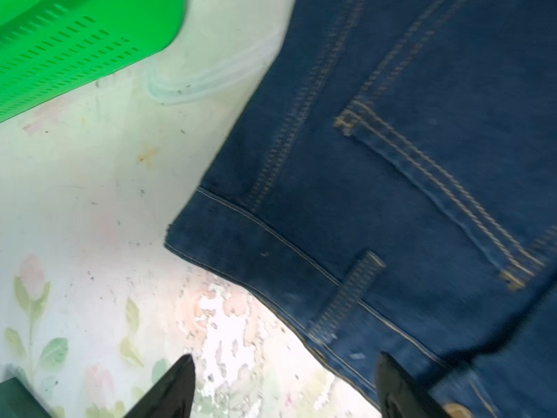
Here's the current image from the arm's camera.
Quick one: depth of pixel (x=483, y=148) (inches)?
4.7 in

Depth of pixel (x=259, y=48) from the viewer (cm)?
17.2 cm

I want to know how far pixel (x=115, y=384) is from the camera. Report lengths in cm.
22.2 cm

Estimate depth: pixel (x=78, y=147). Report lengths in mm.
229 mm

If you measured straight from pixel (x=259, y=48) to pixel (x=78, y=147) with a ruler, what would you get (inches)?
7.5 in

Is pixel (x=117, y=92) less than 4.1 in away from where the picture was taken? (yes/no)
No

